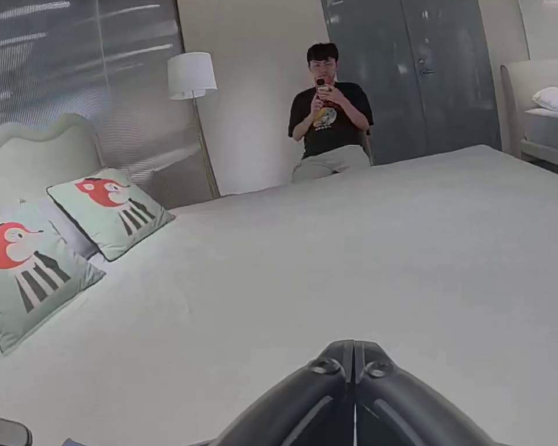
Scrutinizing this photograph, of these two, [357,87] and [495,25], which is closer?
[357,87]

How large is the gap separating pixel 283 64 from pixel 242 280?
261.5 cm

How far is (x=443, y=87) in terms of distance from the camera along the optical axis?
2554mm

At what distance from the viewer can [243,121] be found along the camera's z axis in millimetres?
3040

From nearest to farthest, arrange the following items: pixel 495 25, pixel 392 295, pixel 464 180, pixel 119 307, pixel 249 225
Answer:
1. pixel 392 295
2. pixel 119 307
3. pixel 464 180
4. pixel 249 225
5. pixel 495 25

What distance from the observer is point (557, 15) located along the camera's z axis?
6.370 feet

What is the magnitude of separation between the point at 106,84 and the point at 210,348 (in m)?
2.059

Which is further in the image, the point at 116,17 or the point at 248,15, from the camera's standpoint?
the point at 248,15

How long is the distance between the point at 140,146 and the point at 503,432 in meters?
2.443

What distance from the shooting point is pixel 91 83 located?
177.7 centimetres

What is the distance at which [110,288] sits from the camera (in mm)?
873

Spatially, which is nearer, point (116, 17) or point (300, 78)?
point (116, 17)

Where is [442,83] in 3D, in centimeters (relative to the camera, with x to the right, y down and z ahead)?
(144.2, -128.4, 254.4)

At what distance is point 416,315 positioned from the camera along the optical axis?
0.422 metres

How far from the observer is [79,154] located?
1579mm

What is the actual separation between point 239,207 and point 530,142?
2.498 metres

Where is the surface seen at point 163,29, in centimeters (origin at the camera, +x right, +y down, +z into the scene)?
(-115.2, -169.7, 260.2)

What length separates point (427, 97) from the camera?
8.613ft

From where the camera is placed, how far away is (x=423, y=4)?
2324 mm

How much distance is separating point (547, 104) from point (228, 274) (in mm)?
2784

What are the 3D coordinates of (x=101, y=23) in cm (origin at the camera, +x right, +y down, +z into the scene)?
(-131.2, -129.7, 183.6)

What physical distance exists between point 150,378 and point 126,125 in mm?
2047

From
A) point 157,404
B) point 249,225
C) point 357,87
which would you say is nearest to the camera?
point 157,404
